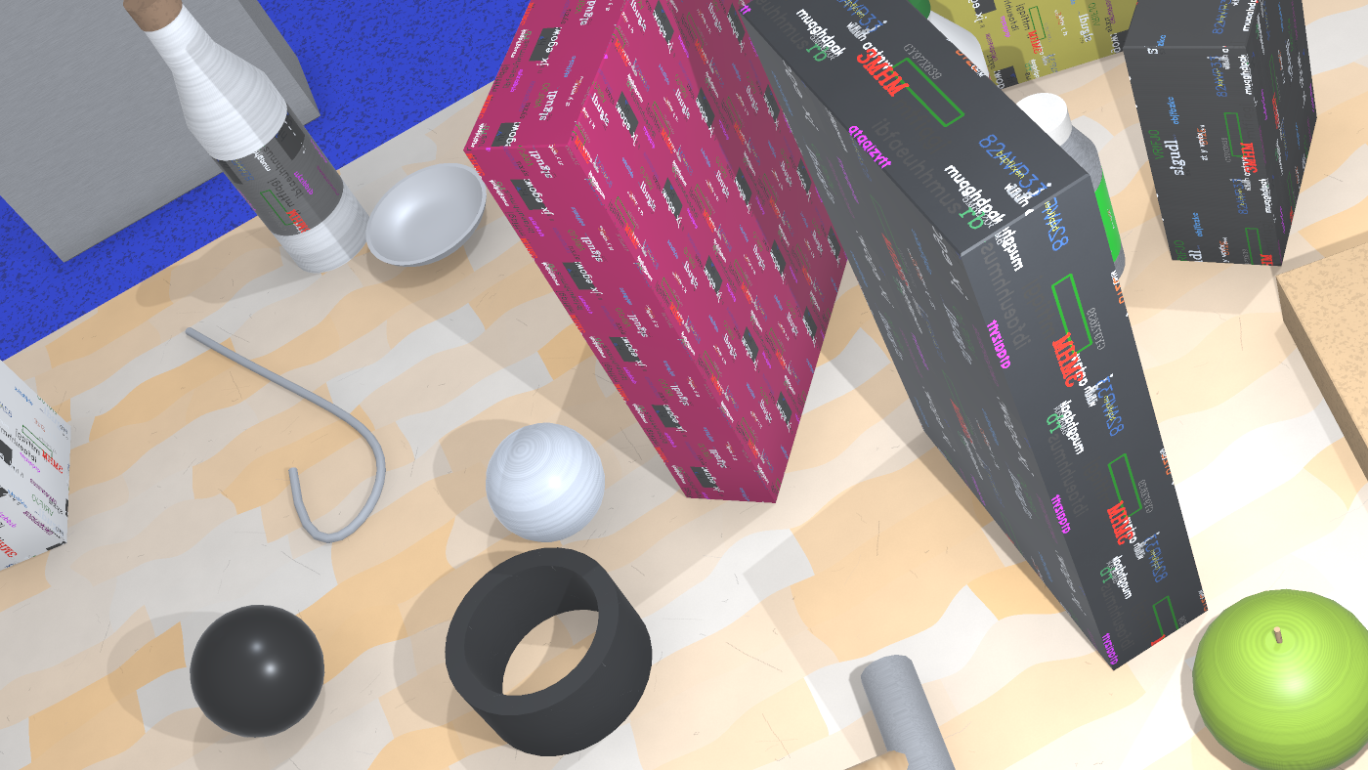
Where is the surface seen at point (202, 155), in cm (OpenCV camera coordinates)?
(-62.2, -29.6, 235.6)

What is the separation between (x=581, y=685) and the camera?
2.995 ft

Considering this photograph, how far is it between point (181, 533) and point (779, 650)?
42.1 centimetres

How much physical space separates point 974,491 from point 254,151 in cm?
51.7

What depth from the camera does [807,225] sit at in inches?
40.44

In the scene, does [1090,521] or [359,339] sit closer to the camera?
[1090,521]

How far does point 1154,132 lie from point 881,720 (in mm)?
325

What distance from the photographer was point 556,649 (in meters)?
0.992

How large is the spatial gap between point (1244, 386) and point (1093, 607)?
18.2 cm

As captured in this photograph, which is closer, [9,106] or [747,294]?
[747,294]

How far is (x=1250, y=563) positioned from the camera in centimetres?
87.7

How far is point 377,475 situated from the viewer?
43.64 inches

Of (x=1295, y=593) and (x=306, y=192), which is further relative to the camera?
(x=306, y=192)

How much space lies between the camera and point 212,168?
2374 millimetres

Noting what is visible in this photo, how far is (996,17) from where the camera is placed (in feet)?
3.539

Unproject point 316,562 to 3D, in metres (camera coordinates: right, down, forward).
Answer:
(-0.220, 0.106, 1.092)

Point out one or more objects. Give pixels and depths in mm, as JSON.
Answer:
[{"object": "ball", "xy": [544, 482], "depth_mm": 987}, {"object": "box", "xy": [991, 303], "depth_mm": 661}]

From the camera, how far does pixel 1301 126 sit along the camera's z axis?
38.78 inches
